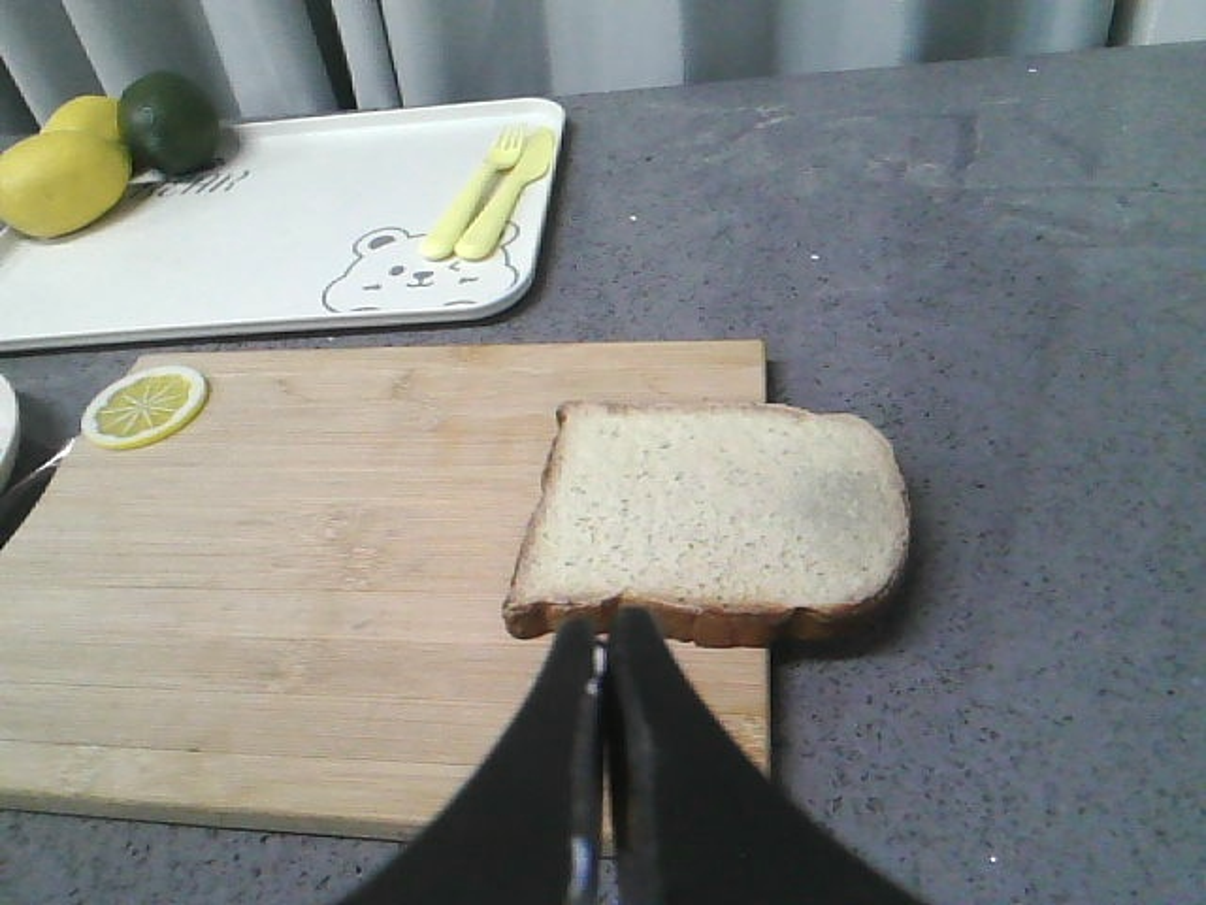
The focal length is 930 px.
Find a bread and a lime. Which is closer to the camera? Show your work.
Bread: at (747, 519), depth ≈ 33.4 cm
Lime: at (164, 114), depth ≈ 63.9 cm
Compare the depths: 33.4 < 63.9
Closer: bread
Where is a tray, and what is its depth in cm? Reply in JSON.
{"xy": [277, 240], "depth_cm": 59.3}
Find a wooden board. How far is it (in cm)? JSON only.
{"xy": [253, 636], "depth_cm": 34.4}
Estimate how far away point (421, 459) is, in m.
0.40
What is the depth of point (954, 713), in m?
0.30
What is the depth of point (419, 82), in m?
0.73
